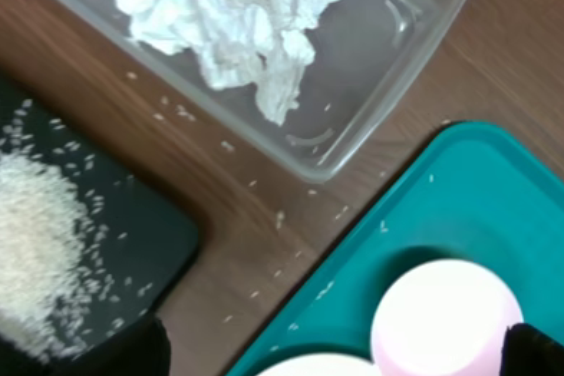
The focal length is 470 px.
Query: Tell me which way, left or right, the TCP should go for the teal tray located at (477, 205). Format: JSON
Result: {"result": "right"}
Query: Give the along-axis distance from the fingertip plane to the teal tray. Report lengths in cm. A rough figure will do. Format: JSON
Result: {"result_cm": 29}
